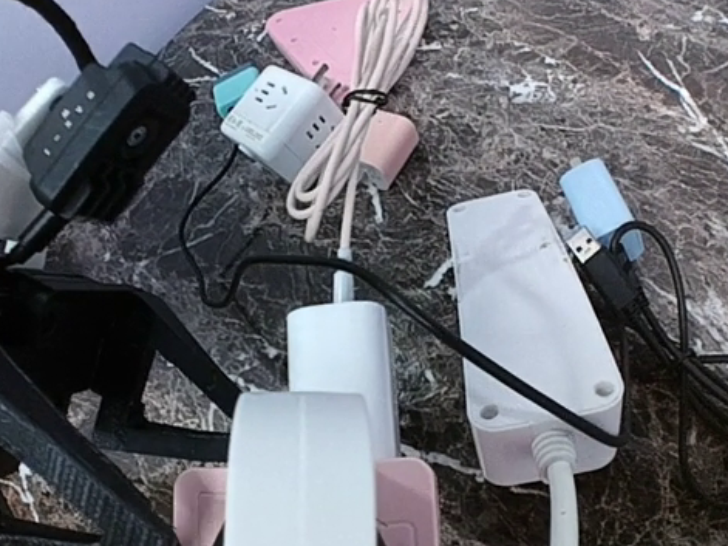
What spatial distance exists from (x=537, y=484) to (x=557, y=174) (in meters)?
0.178

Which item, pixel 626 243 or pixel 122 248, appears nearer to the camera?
pixel 626 243

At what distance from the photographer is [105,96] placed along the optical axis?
12.6 centimetres

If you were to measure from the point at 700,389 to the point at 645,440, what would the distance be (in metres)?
0.036

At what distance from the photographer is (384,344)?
137 millimetres

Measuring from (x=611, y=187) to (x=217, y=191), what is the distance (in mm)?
271

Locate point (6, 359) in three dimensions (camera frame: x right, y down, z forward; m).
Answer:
(-0.077, 0.019, 0.095)

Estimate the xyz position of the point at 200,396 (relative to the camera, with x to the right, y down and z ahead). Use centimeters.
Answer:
(-9.7, 7.5, 30.0)

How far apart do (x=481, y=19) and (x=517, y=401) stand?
13.12 inches

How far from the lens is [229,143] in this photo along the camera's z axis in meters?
0.403

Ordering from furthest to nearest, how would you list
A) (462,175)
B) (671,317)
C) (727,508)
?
(462,175)
(671,317)
(727,508)

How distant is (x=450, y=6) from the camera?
1.333 ft

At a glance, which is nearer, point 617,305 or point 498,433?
point 498,433

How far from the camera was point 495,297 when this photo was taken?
208mm

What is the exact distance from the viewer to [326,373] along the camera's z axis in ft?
0.426

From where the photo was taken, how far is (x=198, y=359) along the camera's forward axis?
18.6 centimetres

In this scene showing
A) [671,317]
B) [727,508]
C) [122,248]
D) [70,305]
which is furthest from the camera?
[122,248]

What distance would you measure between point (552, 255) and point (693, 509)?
0.139 m

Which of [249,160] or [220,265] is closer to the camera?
[220,265]

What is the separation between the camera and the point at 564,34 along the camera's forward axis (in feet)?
1.168

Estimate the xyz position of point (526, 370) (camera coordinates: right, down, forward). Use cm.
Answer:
(5.6, 3.3, 17.4)

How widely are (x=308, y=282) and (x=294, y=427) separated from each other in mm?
256

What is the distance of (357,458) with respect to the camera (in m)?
0.063
